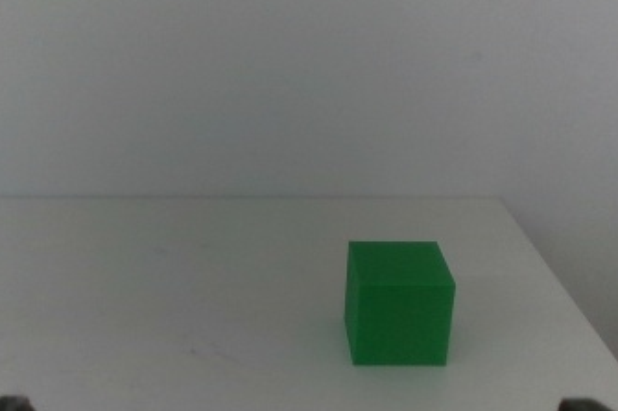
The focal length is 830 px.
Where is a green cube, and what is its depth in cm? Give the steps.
Location: (397, 303)
Opposite edges: (400, 242), (400, 365)
Size in the image = 365 − 242 = 123 px
Physical size ≈ 6.8 cm
Distance = focal length × physical size / size in the image = 830 × 6.8 / 123 = 45.9 cm
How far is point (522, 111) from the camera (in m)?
0.65
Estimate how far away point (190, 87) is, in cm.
63.0
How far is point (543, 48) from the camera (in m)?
0.63
